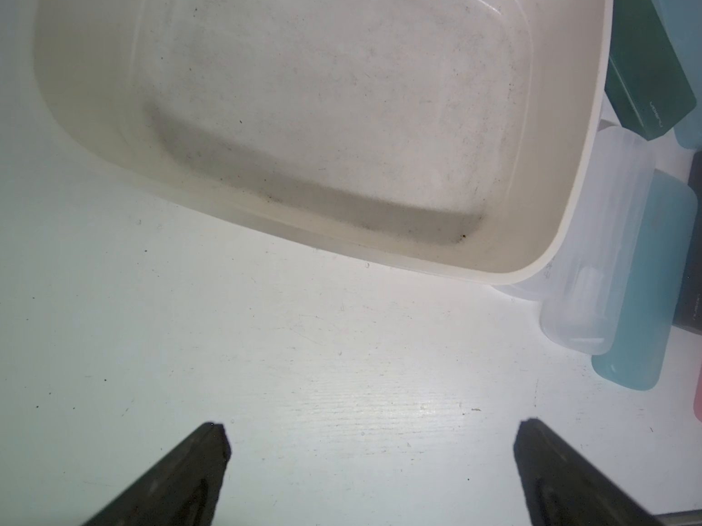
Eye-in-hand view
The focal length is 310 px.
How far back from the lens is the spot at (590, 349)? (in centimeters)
30.1 centimeters.
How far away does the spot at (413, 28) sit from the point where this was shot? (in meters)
0.273 meters.
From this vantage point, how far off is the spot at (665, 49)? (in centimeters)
29.4 centimeters.
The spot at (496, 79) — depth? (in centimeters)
28.5 centimeters.
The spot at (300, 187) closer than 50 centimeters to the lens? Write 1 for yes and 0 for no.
1
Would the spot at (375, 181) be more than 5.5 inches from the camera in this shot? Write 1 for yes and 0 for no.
1
